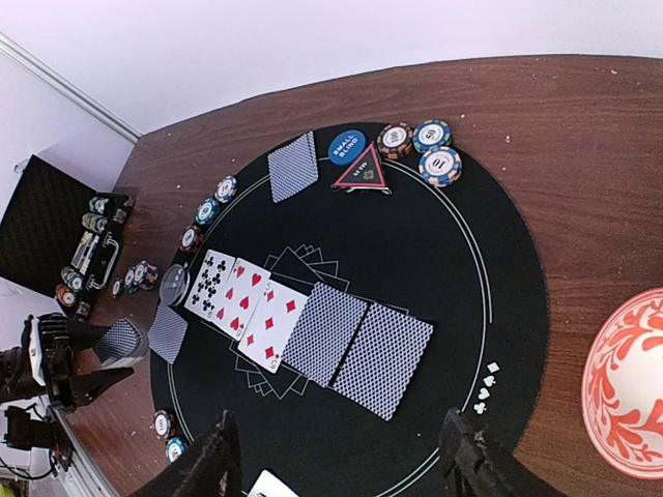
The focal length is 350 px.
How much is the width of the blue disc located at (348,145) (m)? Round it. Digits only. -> 0.05
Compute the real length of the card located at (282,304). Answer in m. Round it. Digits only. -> 0.09
